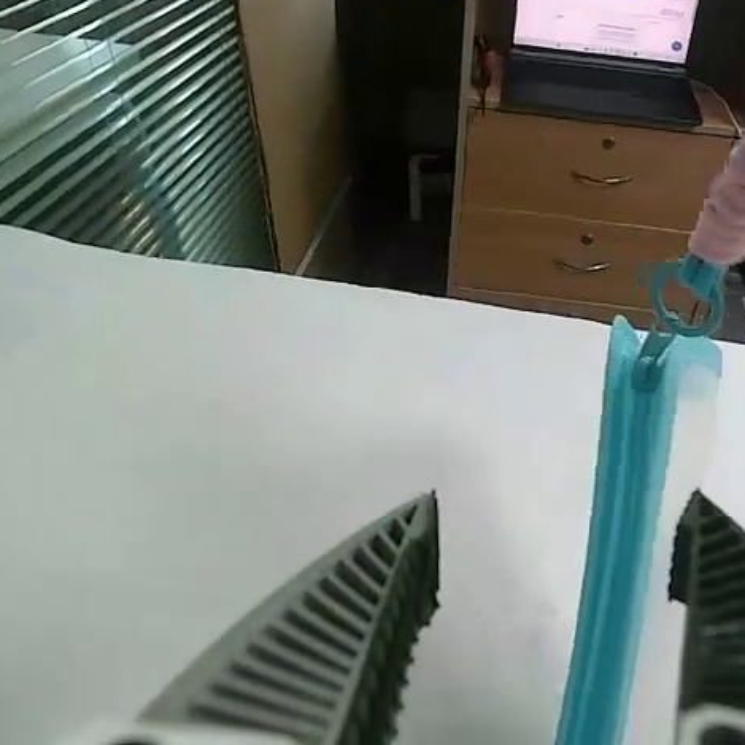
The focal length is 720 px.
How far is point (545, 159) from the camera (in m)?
1.392
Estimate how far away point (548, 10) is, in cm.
144.0
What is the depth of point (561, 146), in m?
1.373
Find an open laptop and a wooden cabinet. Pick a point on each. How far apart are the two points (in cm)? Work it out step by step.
Open laptop: pixel (610, 29), depth ~ 146.4 cm
Wooden cabinet: pixel (594, 207), depth ~ 145.0 cm
Gap in the image plane ~ 36.5 cm
Depth gap = 146.4 - 145.0 = 1.4 cm
Straight-line distance = sqrt(gap in the image plane**2 + depth gap**2) = sqrt(36.5**2 + 1.4**2) = 36.5 cm
